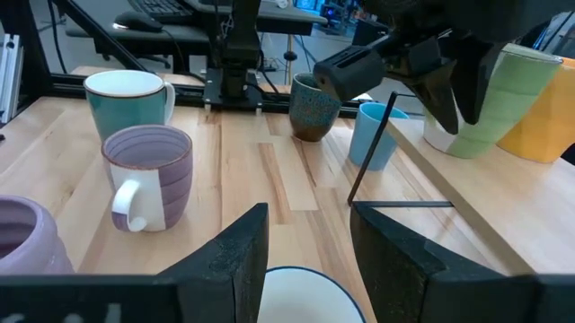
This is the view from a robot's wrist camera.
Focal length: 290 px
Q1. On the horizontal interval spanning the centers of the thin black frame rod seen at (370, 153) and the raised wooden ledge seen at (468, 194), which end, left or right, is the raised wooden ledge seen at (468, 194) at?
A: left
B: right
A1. B

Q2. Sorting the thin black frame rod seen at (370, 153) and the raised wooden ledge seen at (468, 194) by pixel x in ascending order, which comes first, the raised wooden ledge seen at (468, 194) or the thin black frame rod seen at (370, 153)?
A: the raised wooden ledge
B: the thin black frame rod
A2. B

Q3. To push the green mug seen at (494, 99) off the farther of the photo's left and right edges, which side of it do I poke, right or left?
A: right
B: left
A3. A

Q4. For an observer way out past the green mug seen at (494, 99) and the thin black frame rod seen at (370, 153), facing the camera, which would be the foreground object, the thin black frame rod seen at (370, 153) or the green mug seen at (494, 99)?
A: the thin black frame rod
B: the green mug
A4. A

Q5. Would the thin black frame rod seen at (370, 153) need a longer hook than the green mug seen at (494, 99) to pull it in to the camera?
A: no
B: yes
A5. B

